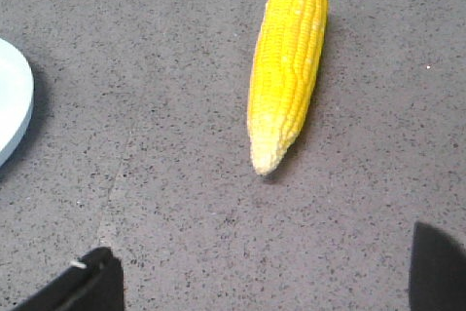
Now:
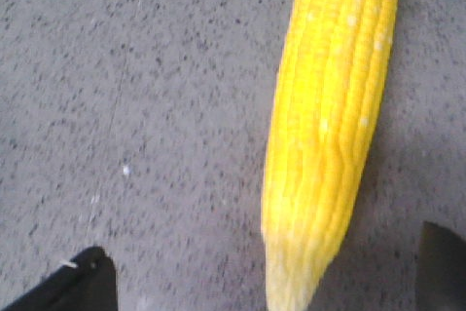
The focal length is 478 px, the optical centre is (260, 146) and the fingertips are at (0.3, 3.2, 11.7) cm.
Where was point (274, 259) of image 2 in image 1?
[255, 132]
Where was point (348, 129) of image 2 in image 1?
[299, 61]
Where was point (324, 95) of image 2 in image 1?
[283, 45]
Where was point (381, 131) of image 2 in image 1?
[324, 90]
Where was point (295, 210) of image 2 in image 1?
[268, 101]
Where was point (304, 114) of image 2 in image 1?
[271, 55]
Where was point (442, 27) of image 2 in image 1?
[358, 40]
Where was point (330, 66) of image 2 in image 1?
[286, 32]
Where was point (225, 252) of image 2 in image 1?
[222, 156]
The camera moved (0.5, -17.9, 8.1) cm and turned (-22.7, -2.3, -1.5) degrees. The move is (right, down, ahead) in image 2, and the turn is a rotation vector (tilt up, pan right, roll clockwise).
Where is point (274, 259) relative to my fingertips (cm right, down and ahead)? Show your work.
Match in image 1: (255, 132)
Lens distortion: small
With the camera's turn undone = (255, 132) rotated by (22.7, 2.3, 1.5) degrees = (278, -71)
Parallax in y = -71 - 259 = -330 px
Pixels from centre = -71 - 146 = -217 px
Depth = (focal length · move down - pixels from centre · move ahead) / parallax = (478 · (-17.9) - (-217) · 8.1) / (-330) = (-8556.2 - (-1757.7)) / (-330) = -6798.5 / (-330) = 20.6 cm
Right of the camera = (x - centre x) · depth / focal length = (274 - 260) · 20.6 / 478 = 0.6 cm
Down from the camera = (y - centre y) · depth / focal length = (259 - 146) · 20.6 / 478 = 4.9 cm
Offset = (right, down, depth) - fingertips = (0.6, 4.9, 20.6) - (0.3, 3.2, 11.7) = (0.3, 1.7, 8.9) cm
Between the fingers? no
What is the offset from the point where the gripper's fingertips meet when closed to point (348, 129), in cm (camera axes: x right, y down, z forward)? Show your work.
Match in image 1: (299, 61)
Lens distortion: small
With the camera's turn undone = (299, 61) rotated by (22.7, 2.3, 1.5) degrees = (332, -161)
Parallax in y = -161 - 129 = -290 px
Pixels from centre = -161 - 146 = -307 px
Depth = (focal length · move down - pixels from centre · move ahead) / parallax = (478 · (-17.9) - (-307) · 8.1) / (-290) = (-8556.2 - (-2486.7)) / (-290) = -6069.5 / (-290) = 20.9 cm
Right of the camera = (x - centre x) · depth / focal length = (348 - 260) · 20.9 / 478 = 3.8 cm
Down from the camera = (y - centre y) · depth / focal length = (129 - 146) · 20.9 / 478 = -0.7 cm
Offset = (right, down, depth) - fingertips = (3.8, -0.7, 20.9) - (0.3, 3.2, 11.7) = (3.5, -3.9, 9.2) cm
Between the fingers? no
